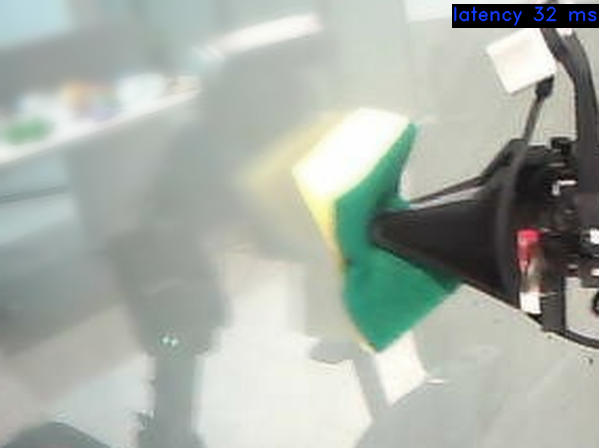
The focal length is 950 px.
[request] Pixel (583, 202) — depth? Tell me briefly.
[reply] Approximately 42.1 cm.
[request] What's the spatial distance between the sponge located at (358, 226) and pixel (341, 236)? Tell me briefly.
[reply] Looks like 1.0 cm.
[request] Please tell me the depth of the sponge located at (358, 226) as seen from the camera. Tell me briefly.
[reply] It's roughly 47.6 cm from the lens.
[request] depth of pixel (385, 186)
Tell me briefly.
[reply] Its depth is about 47.9 cm.
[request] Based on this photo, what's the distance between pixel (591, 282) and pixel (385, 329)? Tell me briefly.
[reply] Around 10.5 cm.
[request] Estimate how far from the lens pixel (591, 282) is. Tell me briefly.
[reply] 43.5 cm from the camera.
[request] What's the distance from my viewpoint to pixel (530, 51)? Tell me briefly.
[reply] Close to 42.4 cm.
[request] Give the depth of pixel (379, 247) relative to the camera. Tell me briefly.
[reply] That's 48.2 cm.
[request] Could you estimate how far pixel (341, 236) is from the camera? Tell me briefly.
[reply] 47.4 cm, roughly.
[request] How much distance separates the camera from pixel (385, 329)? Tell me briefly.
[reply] I'd say 48.8 cm.
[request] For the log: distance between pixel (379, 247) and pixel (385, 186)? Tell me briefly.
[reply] I'd say 3.1 cm.
